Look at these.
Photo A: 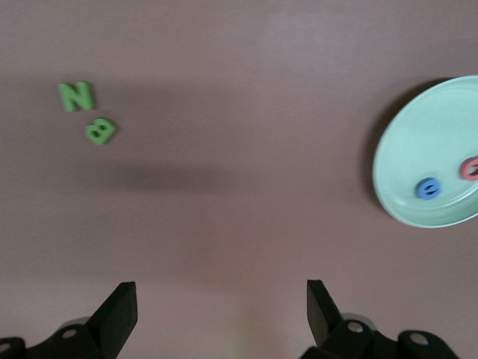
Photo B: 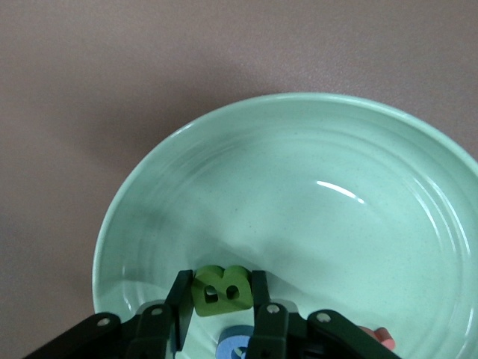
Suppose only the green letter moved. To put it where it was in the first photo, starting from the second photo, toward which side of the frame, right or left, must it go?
left
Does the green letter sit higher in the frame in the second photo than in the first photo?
no
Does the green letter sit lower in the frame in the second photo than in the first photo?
yes
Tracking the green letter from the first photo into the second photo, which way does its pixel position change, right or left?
right
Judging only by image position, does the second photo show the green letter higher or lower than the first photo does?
lower
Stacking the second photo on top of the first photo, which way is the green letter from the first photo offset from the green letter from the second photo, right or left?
left
